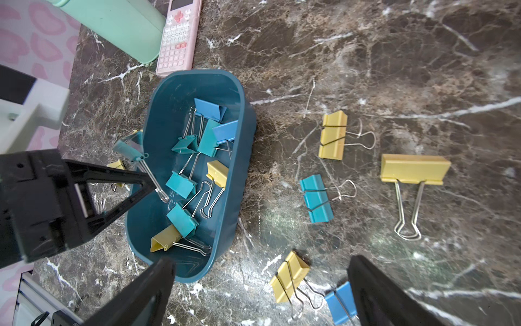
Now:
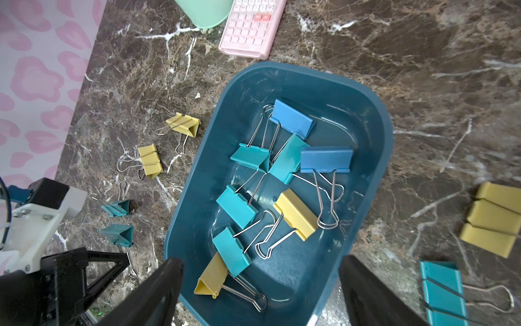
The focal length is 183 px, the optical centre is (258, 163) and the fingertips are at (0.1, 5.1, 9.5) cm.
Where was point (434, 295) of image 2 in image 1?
[311, 200]
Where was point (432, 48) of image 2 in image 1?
[286, 39]
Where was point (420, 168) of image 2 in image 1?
[292, 119]
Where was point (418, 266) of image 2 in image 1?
[302, 186]
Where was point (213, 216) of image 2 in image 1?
[168, 200]
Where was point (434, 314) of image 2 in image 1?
[313, 213]
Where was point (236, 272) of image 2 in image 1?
[186, 233]
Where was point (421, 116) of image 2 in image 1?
[287, 85]
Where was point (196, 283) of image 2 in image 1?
[150, 242]
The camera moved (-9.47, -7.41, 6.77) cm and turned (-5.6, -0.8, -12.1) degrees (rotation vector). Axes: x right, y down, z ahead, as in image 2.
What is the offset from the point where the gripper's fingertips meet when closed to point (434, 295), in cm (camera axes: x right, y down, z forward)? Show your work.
Same point in image 1: (311, 200)
Lens distortion: small
Without the rotation = (311, 200) rotated by (5.6, 0.8, 12.1) degrees = (306, 192)
Disparity in x = 306 - 434 = -128 px
Pixels from centre = 306 - 258 = 48 px
Depth = (focal length * move right - pixels from centre * move ahead) / disparity = (183 * (-9.47) - 48 * 6.77) / (-128) = (-1733.01 - 324.96) / (-128) = -2057.97 / (-128) = 16.1 cm
Right of the camera ≈ 15.6 cm
Down from the camera ≈ 10.9 cm
From the fingertips = (right, down, depth) - fingertips = (15.6, 10.9, 16.1) - (0.1, 5.1, 9.5) = (15.5, 5.8, 6.6) cm
Would the fingertips close on that exact spot? no
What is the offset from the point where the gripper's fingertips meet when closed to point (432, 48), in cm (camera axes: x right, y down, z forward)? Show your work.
Same point in image 1: (286, 39)
Lens distortion: small
Without the rotation = (286, 39) rotated by (5.6, 0.8, 12.1) degrees = (320, 21)
Disparity in x = 320 - 432 = -112 px
Pixels from centre = 320 - 258 = 62 px
Depth = (focal length * move right - pixels from centre * move ahead) / disparity = (183 * (-9.47) - 62 * 6.77) / (-112) = (-1733.01 - 419.74) / (-112) = -2152.75 / (-112) = 19.2 cm
Right of the camera ≈ 18.4 cm
Down from the camera ≈ -11.3 cm
From the fingertips = (right, down, depth) - fingertips = (18.4, -11.3, 19.2) - (0.1, 5.1, 9.5) = (18.3, -16.4, 9.7) cm
Would the fingertips close on that exact spot? no
